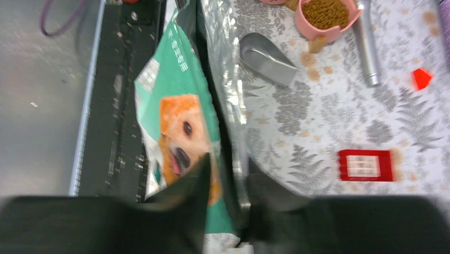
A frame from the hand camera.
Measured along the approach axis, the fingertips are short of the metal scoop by 0.369 m.
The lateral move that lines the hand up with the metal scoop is 0.085 m right.
